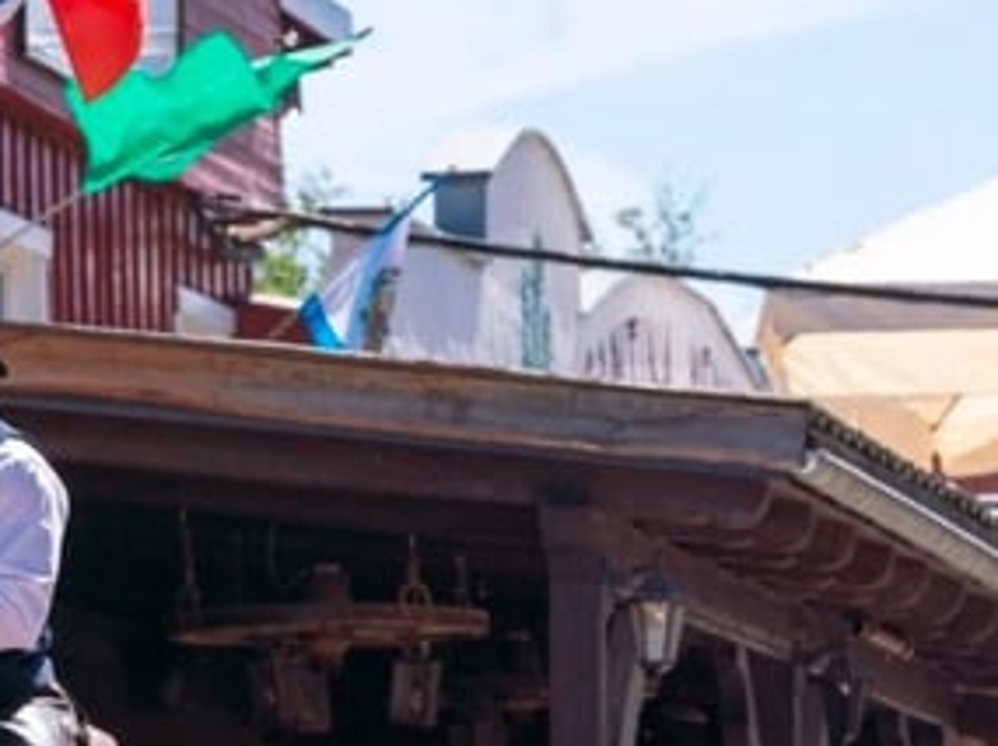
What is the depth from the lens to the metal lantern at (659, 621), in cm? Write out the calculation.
Edge pixels: (658, 575), (658, 680)
Real span parallel to the image plane ≈ 36.2 cm
Span in the image = 680 - 575 = 105 px
Focal length ≈ 5430 px
Depth = focal length * real span / span in the image = 5430 * 36.2 / 105 = 1872.1 cm
